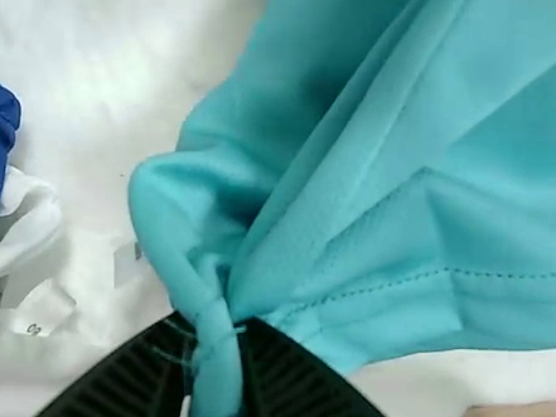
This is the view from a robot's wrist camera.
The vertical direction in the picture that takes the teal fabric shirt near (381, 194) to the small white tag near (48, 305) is down.
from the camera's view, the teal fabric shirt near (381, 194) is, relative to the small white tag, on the right.
